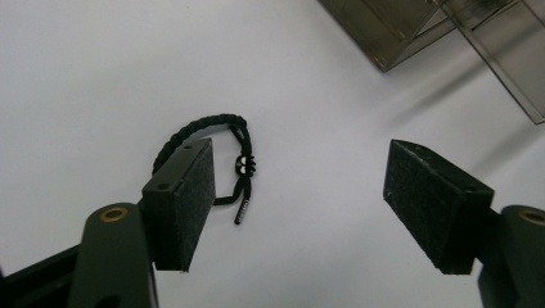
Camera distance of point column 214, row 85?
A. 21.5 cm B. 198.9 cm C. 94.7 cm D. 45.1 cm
A. 21.5 cm
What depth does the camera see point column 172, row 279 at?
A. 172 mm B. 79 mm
A. 172 mm
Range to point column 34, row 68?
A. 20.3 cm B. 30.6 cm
A. 20.3 cm
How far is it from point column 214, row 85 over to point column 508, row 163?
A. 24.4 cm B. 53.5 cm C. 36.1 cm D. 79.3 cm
A. 24.4 cm
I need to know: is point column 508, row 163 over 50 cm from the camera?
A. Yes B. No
B. No
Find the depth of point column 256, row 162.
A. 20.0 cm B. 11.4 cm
A. 20.0 cm
